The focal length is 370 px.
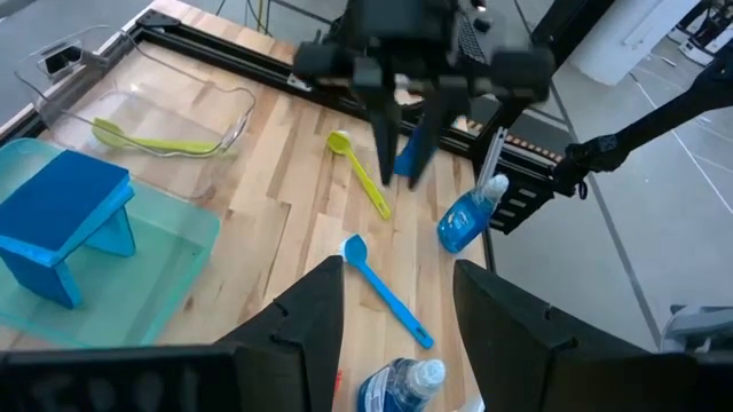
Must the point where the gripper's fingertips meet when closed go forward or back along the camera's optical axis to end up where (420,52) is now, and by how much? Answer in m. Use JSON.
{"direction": "forward", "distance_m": 0.149}

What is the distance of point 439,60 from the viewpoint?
25.9 cm

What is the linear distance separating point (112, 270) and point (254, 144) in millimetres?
296

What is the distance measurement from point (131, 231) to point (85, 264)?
0.07 m

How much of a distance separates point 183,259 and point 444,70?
40.5cm

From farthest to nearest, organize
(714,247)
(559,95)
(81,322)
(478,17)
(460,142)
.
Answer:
(559,95), (714,247), (478,17), (460,142), (81,322)

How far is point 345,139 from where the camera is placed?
0.69 m

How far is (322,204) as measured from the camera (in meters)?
0.62

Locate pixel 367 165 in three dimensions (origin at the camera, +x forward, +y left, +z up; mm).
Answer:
(715, 5, 84)

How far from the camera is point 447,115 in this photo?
0.27 m

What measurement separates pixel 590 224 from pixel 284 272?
239.0 cm

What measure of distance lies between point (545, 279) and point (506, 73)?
1.93 m

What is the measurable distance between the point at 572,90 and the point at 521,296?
13.211 feet

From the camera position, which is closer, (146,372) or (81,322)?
(146,372)

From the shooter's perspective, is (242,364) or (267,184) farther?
(267,184)

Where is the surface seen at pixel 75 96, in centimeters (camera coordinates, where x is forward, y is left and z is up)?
(56.5, 45.4, 17.4)

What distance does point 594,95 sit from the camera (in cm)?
360.1

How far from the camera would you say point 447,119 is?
275 millimetres

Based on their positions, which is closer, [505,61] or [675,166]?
[505,61]

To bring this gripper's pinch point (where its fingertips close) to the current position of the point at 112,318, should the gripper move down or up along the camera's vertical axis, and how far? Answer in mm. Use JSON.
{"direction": "down", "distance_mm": 104}

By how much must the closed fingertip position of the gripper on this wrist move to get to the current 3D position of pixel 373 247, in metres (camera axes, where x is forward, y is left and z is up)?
(0.497, 0.003, -0.044)

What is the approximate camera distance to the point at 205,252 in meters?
0.50

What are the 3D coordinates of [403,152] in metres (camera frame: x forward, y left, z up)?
(0.706, -0.065, 0.107)

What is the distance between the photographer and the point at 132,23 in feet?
2.28

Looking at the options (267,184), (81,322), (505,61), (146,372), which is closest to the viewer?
(146,372)

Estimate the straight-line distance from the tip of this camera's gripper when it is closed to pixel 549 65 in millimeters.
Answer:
194

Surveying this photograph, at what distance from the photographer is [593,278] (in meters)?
2.06
